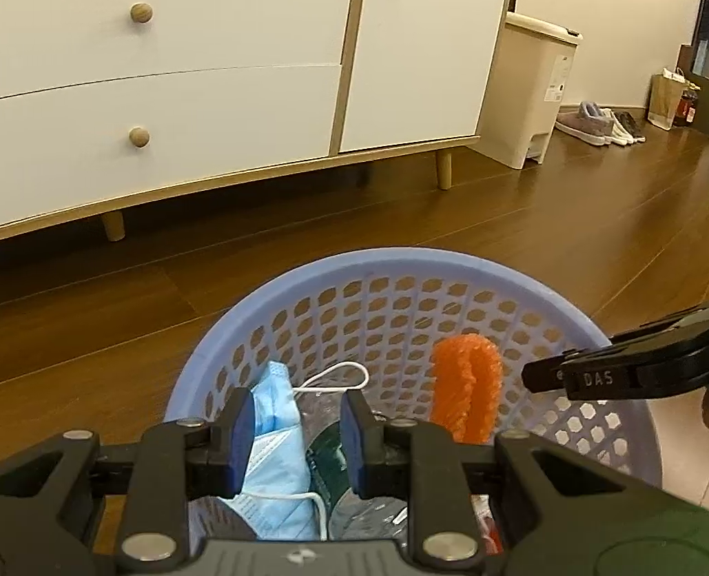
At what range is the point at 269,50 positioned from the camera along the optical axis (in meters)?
0.575

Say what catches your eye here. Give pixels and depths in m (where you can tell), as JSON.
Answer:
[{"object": "lilac perforated basket", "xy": [383, 269], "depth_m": 0.282}, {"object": "beige pedal bin", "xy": [528, 86], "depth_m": 1.143}, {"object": "white sideboard", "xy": [107, 45], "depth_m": 0.439}, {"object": "orange foam net", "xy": [466, 389]}]

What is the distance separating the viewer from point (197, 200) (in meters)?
0.841

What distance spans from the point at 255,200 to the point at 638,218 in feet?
3.106

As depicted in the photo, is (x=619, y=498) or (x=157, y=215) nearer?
(x=619, y=498)

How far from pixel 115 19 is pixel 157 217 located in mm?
386

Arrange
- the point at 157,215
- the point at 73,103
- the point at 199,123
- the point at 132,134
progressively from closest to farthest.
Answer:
the point at 73,103 < the point at 132,134 < the point at 199,123 < the point at 157,215

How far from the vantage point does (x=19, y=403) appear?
42.6 centimetres

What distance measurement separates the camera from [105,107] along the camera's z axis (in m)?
0.476

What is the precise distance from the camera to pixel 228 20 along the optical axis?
0.516 metres

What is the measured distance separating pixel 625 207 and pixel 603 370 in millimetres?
1202

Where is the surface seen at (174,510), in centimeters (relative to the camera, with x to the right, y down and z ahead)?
(-2.5, 3.3, 6.7)

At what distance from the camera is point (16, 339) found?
495 millimetres

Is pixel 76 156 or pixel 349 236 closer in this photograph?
pixel 76 156

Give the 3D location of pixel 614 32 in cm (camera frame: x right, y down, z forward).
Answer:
(123.5, -115.2, 195.3)

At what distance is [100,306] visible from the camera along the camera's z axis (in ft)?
1.882

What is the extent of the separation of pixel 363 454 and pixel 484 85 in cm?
94.2

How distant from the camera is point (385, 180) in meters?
1.039
